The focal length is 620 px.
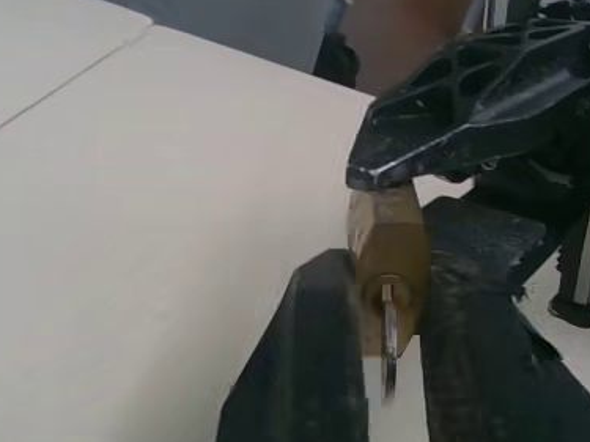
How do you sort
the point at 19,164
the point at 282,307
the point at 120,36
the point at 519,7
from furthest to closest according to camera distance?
the point at 120,36 → the point at 19,164 → the point at 519,7 → the point at 282,307

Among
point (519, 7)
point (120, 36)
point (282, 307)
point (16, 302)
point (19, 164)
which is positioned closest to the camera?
point (282, 307)

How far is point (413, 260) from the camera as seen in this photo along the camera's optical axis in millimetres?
89

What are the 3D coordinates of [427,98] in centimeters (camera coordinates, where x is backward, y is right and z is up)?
(-9.8, 2.1, 2.0)

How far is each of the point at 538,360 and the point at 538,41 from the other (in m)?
0.07

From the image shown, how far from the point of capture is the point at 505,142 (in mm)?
102

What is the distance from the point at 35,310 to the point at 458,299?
23.5 cm

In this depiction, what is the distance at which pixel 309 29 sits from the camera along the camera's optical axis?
2.607 feet

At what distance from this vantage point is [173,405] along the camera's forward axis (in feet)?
0.82

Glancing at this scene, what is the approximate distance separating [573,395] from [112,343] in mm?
231

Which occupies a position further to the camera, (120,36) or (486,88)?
(120,36)

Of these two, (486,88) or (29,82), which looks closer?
(486,88)

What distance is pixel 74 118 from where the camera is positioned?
406 mm

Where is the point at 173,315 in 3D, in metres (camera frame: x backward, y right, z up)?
(-0.289, -0.055, -0.043)

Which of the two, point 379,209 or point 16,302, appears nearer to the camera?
point 379,209

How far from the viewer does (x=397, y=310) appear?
0.292 ft

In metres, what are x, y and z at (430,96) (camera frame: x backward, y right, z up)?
(-0.098, 0.022, 0.020)

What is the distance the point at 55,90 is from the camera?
0.43 meters

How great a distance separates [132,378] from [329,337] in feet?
0.67

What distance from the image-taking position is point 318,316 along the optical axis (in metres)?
0.07

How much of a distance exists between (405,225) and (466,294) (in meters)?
0.01

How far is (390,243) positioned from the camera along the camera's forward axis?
0.09 metres

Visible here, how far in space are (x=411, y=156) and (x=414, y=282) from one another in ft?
0.06
